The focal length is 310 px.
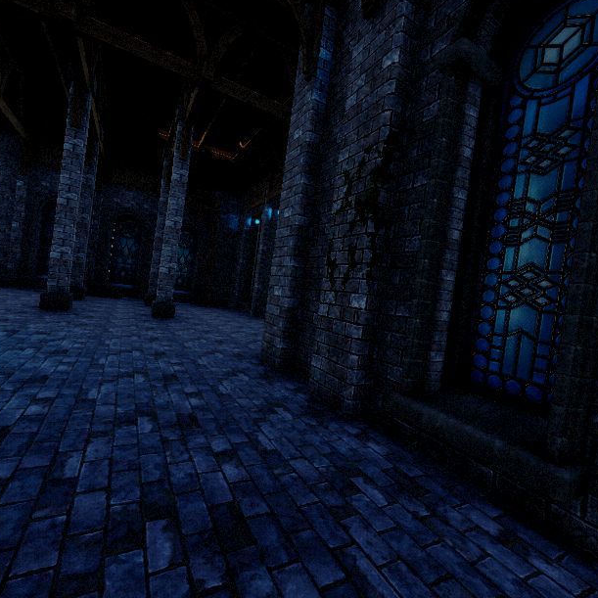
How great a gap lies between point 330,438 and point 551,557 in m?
1.79

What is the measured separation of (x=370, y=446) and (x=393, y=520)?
1044 millimetres

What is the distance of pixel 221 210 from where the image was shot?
63.2 feet

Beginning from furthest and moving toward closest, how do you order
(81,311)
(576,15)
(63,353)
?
(81,311), (63,353), (576,15)

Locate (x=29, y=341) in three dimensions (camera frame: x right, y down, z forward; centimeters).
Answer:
(-476, 75, 553)

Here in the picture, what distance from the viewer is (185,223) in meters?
18.1

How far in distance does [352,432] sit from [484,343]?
5.49ft

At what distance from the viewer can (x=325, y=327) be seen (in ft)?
14.5

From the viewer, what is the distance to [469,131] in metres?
3.14

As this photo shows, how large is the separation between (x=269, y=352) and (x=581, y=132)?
5039mm

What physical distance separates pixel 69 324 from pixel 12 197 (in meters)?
11.9

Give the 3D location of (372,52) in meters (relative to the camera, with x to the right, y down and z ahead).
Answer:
(0.97, -3.25, 4.15)

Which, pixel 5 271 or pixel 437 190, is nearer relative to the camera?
pixel 437 190

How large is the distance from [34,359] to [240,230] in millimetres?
15703

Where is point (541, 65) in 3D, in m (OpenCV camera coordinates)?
(2.33, -2.24, 3.01)

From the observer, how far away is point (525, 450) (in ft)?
7.12

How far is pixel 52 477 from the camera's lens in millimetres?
2096

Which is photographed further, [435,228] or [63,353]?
[63,353]

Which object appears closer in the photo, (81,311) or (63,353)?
(63,353)

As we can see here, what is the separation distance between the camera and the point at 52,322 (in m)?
7.45

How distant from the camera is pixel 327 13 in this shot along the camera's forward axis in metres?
5.56

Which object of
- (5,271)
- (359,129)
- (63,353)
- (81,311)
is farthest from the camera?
(5,271)

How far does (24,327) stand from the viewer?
6539 millimetres
